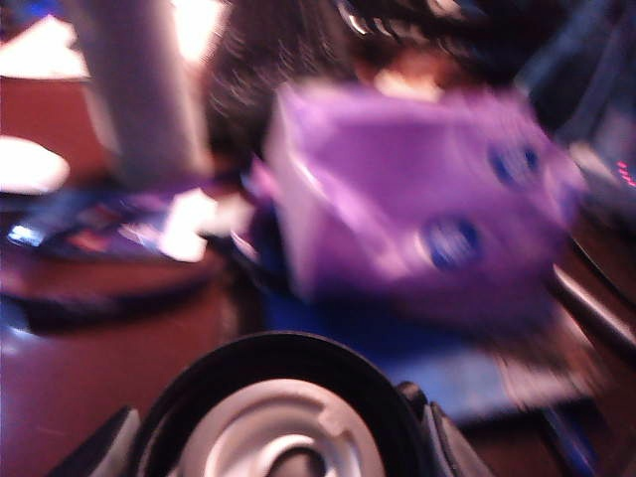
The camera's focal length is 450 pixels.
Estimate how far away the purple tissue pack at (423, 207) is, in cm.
22.2
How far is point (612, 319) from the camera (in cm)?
23.4
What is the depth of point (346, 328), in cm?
22.5
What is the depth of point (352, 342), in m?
0.219
